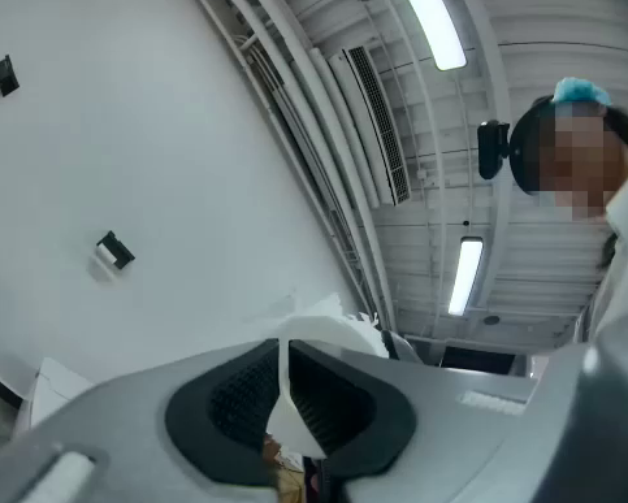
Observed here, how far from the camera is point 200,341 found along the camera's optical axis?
3.651 feet

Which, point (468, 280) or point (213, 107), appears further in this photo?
point (468, 280)

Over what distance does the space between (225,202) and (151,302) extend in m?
0.807

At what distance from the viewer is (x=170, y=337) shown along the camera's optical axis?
951 mm

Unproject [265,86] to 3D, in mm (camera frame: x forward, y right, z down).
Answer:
(1354, -377, -1435)

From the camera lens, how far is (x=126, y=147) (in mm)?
704

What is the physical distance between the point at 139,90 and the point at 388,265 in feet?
10.526

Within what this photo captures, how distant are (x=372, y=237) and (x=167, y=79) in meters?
2.221

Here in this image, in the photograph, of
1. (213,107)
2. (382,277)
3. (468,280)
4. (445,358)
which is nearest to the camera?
(213,107)

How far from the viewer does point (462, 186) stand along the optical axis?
5.327 feet

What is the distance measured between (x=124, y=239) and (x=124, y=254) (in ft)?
0.293

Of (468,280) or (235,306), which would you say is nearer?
(235,306)

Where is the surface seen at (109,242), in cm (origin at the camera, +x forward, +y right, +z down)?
(65.6, -98.1, -3.9)

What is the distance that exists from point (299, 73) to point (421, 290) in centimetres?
311.1

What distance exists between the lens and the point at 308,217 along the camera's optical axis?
2052 mm

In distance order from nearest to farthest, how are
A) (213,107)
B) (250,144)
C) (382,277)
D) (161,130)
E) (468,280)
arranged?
(161,130)
(213,107)
(250,144)
(468,280)
(382,277)

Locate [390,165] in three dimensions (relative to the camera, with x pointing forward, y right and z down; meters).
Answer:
(1.558, 0.663, -0.721)

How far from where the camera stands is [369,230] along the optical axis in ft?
6.618

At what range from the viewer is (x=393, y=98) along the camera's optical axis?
1.354 metres

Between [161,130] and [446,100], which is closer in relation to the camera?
[161,130]

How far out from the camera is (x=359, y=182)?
5.570 feet

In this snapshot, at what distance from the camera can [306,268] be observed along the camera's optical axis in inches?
80.15

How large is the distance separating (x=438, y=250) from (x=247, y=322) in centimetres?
228.5
